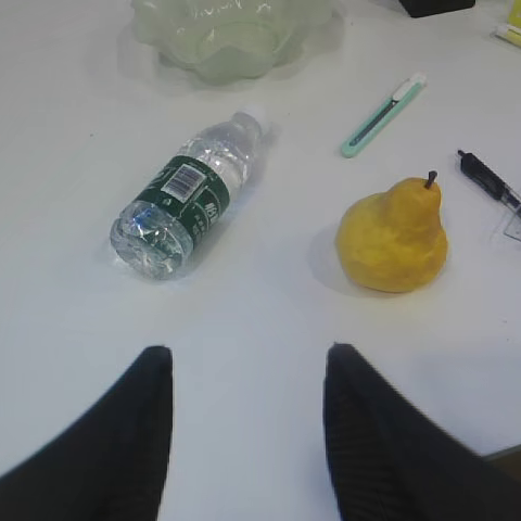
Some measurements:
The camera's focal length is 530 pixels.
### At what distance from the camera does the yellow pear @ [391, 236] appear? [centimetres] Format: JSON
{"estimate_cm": 34.7}

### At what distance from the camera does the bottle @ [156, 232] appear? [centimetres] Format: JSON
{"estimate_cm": 38.1}

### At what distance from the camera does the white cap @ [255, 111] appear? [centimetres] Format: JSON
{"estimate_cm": 46.4}

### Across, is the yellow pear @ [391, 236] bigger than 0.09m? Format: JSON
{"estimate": false}

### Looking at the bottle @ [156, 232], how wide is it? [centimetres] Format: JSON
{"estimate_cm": 5.7}

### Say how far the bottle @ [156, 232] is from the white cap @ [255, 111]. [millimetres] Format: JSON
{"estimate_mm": 155}

